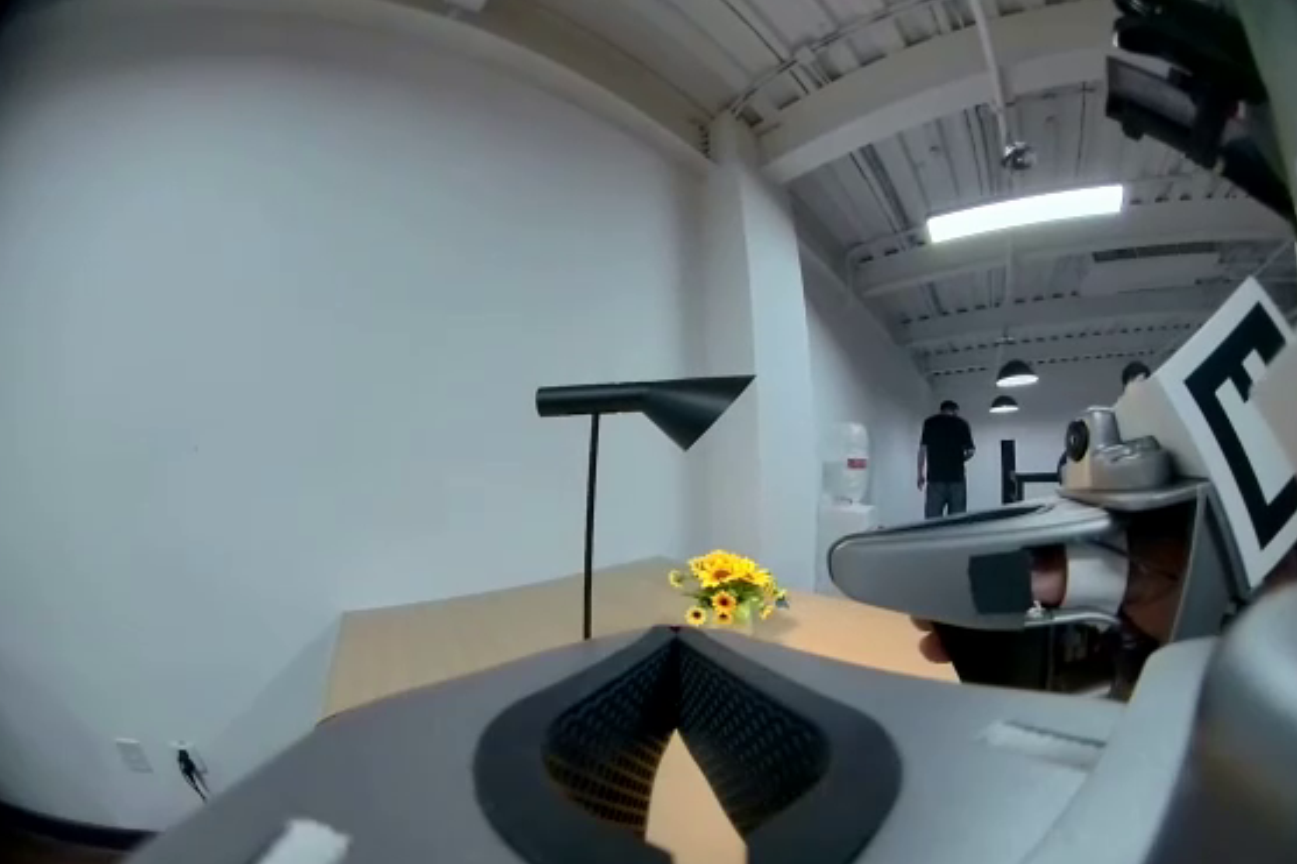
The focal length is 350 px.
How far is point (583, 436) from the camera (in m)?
1.043
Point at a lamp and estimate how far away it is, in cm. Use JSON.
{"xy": [627, 401], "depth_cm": 48.1}
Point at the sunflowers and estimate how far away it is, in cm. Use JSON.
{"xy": [725, 588], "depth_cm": 56.1}
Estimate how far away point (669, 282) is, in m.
1.292
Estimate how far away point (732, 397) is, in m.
0.446
